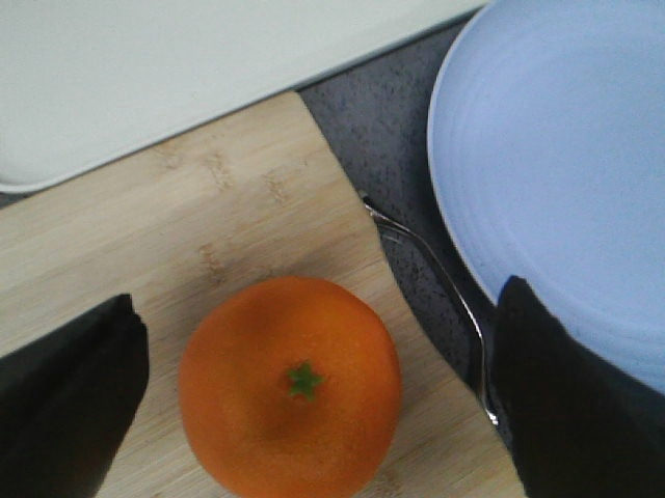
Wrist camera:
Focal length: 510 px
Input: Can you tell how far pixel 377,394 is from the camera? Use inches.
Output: 5.9 in
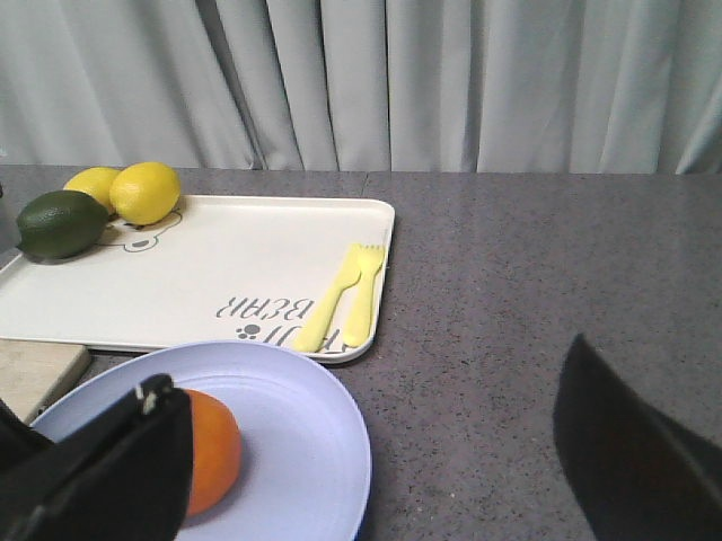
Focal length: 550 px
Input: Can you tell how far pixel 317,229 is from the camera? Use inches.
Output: 23.9 in
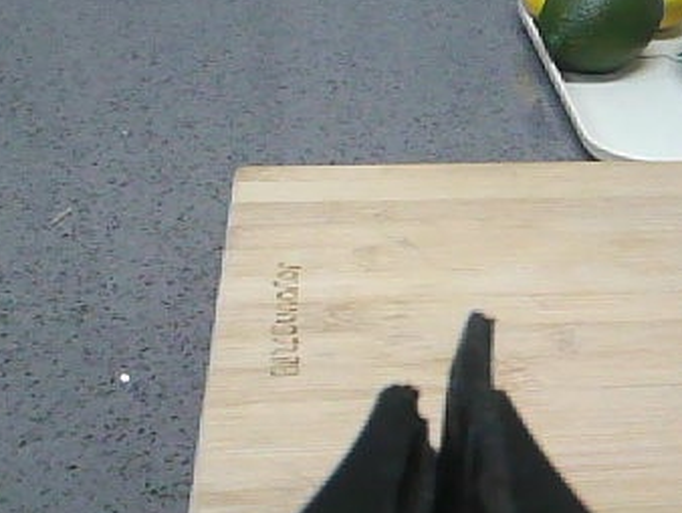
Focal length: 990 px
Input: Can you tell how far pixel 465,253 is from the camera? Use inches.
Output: 16.2 in
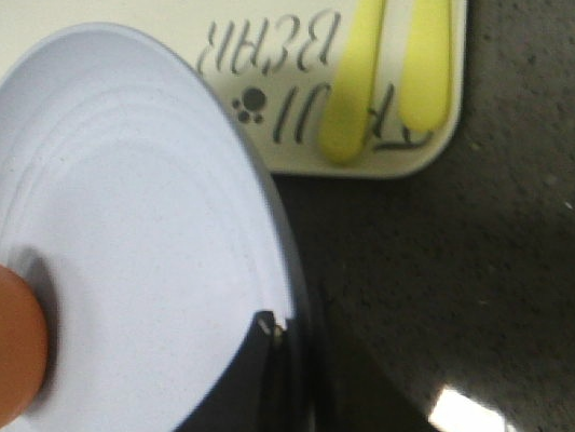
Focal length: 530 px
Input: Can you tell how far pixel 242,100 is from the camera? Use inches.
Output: 11.1 in
